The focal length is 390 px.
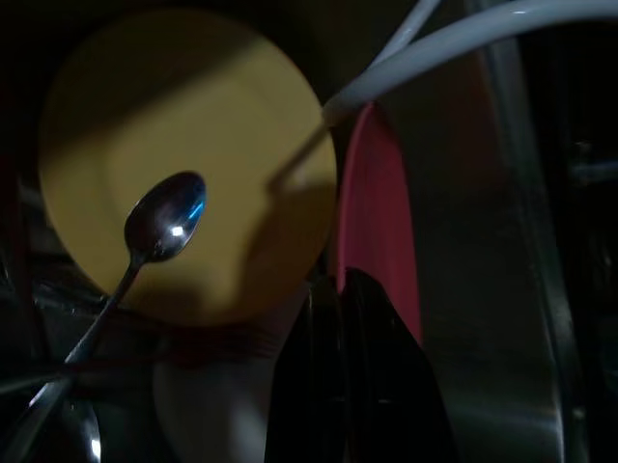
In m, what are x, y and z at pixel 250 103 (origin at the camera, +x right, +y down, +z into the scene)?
(-0.037, -0.079, 0.249)

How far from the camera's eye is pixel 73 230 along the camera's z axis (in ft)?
0.682

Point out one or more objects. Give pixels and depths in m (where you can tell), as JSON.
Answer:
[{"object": "red plate", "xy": [377, 212]}, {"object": "yellow plate", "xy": [182, 153], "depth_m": 0.234}]

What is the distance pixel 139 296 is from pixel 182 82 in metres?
0.128

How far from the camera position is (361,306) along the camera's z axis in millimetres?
84

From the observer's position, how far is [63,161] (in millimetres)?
209

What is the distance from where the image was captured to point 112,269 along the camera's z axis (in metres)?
0.212

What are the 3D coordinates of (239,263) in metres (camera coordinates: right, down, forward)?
(-0.043, 0.023, 0.241)

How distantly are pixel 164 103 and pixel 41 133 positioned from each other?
0.066 m

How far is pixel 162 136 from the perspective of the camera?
0.232 m

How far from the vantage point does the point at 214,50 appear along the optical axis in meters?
0.238

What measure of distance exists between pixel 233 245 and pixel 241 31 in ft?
0.427

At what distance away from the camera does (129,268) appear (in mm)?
215

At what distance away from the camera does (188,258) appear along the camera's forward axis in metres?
0.231

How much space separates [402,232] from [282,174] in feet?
0.282
